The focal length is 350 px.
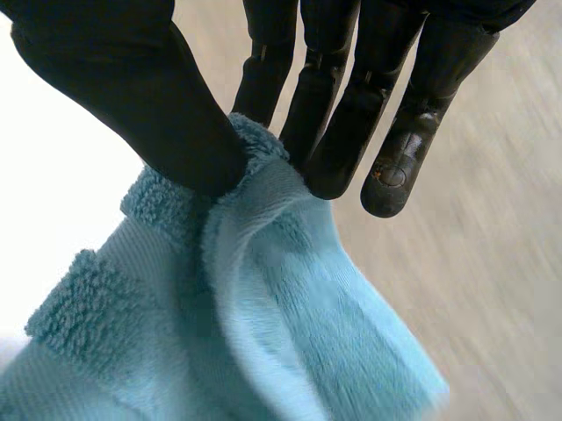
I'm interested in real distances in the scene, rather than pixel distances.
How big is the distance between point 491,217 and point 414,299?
0.514ft

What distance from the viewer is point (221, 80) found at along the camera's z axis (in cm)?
65.1

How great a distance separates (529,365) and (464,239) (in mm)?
175

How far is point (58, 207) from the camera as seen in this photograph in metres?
0.484

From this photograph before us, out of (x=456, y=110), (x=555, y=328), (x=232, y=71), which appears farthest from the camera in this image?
(x=232, y=71)

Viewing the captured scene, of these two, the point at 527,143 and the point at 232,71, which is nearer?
the point at 527,143

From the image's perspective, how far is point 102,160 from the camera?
54.2 centimetres

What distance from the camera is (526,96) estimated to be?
0.491 meters

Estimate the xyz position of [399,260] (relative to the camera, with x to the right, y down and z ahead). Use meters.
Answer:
(0.177, 0.078, 0.506)

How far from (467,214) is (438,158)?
92 millimetres

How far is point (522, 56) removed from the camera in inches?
19.71

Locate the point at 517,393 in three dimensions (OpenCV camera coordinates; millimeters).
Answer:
(306, 237, 437)

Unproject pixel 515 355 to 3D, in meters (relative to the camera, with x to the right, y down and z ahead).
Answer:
(0.309, 0.193, 0.445)

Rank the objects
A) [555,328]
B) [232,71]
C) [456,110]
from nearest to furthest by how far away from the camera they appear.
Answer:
[555,328] → [456,110] → [232,71]

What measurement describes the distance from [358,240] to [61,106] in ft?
1.654

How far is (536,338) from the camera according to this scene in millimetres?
441

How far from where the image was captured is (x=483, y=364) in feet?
1.487

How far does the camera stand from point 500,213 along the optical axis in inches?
18.76

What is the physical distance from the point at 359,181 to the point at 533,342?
0.311 m

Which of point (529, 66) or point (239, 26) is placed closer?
point (529, 66)

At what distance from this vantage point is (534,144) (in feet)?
1.567

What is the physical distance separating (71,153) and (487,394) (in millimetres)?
664

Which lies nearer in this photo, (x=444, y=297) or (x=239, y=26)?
(x=444, y=297)
